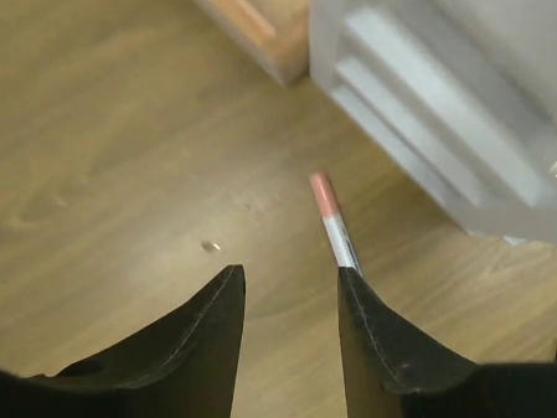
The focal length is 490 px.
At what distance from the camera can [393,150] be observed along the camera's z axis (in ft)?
1.070

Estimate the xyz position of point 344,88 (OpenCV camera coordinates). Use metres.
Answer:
(0.042, -0.076, 0.308)

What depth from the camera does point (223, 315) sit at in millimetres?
111

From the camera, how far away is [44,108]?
1.163 feet

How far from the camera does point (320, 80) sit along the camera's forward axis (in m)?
0.323

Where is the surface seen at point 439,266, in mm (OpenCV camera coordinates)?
(114, 40, 335)

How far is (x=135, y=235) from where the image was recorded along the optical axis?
350 mm

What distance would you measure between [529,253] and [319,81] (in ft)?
0.624

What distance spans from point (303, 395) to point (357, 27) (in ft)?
0.830

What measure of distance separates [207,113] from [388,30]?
7.14 inches

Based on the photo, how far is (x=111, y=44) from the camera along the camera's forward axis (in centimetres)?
35.1

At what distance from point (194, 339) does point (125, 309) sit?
0.282m

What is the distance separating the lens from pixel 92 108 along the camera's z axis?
35.2cm

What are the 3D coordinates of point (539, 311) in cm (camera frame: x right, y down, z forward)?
(18.5, 7.3, 33.0)

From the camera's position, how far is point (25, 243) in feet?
1.168

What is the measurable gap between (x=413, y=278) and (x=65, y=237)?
0.816 feet

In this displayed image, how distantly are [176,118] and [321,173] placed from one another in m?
0.109

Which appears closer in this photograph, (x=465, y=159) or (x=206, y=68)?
(x=465, y=159)

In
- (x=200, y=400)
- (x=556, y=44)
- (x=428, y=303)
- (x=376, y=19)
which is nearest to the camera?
(x=200, y=400)

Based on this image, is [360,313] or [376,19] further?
[376,19]

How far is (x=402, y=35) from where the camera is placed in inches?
7.42

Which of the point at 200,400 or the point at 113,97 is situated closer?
the point at 200,400

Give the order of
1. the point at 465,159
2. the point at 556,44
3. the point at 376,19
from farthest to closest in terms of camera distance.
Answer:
the point at 465,159
the point at 376,19
the point at 556,44
